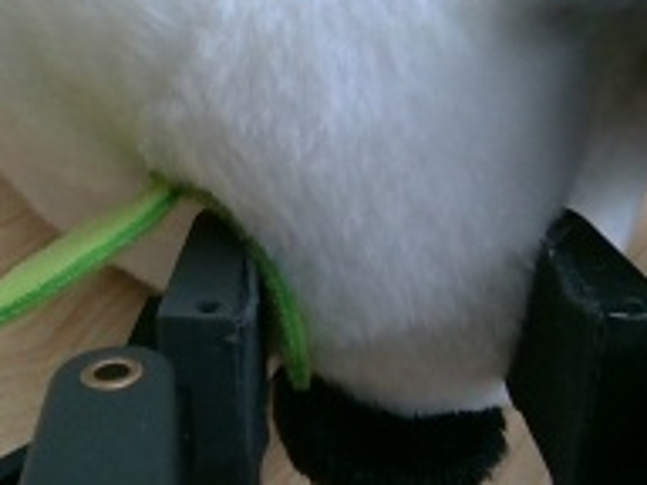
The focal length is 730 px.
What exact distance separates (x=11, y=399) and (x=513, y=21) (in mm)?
102

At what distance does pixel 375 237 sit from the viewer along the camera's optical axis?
3.78 inches

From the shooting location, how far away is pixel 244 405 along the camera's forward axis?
7.6 cm

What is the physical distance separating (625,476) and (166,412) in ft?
0.160

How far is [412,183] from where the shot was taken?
9.3 centimetres

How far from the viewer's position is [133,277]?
14.6cm

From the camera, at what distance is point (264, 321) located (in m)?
0.089

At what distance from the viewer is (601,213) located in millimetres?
114

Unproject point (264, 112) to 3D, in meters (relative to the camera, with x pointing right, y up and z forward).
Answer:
(-0.007, 0.016, 0.089)

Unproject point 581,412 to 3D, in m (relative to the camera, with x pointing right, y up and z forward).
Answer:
(0.027, -0.018, 0.076)

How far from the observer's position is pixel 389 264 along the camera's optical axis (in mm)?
98

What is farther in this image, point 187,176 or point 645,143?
point 645,143

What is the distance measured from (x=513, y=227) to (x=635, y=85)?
28mm

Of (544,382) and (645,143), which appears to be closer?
(544,382)

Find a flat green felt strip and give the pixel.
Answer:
(38,284)

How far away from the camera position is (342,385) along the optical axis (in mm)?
114

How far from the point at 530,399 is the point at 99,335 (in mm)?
84
